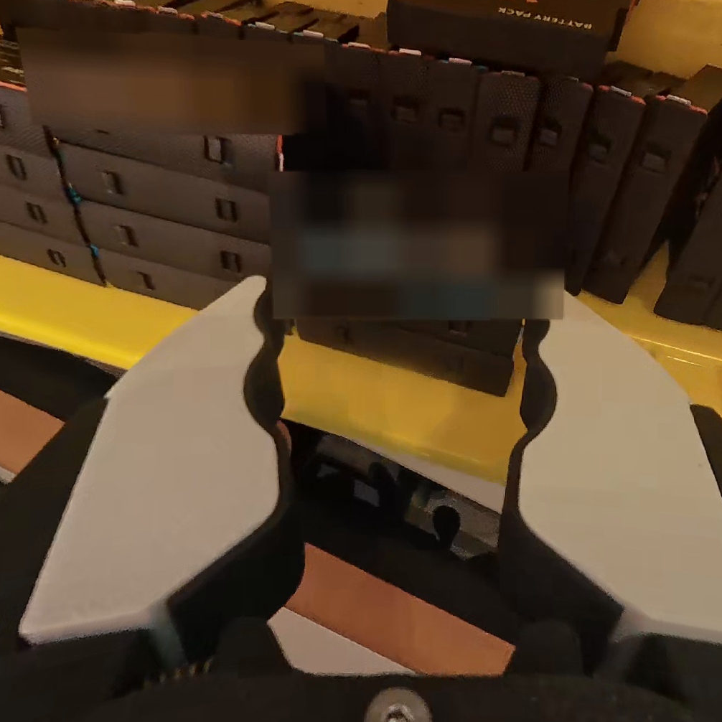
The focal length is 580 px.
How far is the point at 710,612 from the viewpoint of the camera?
61mm

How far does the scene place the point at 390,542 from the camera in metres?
0.315

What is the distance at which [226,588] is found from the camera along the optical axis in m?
0.069

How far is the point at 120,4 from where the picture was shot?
153mm

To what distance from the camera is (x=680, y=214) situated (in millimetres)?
153

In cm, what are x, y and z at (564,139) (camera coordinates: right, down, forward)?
(5.1, -5.4, 13.4)

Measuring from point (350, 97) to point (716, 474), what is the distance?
0.121 metres

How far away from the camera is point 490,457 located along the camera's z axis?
0.134 metres

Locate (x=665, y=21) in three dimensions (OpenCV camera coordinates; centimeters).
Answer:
(8.0, -8.9, 13.9)

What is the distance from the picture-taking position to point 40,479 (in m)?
0.081

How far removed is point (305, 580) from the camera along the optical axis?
281mm

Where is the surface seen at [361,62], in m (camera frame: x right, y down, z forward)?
(0.001, -0.074, 0.140)

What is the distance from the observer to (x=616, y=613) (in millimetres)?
62
